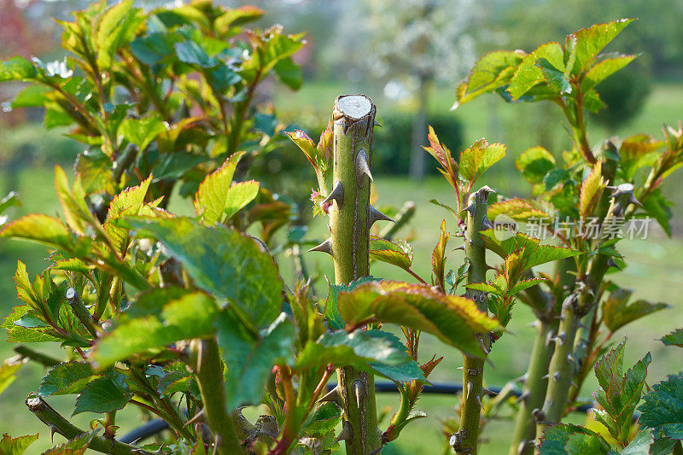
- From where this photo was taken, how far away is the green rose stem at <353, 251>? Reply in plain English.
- 44.7 centimetres or so.
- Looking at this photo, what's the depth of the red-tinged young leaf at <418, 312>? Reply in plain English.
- Its depth is about 34.5 centimetres.
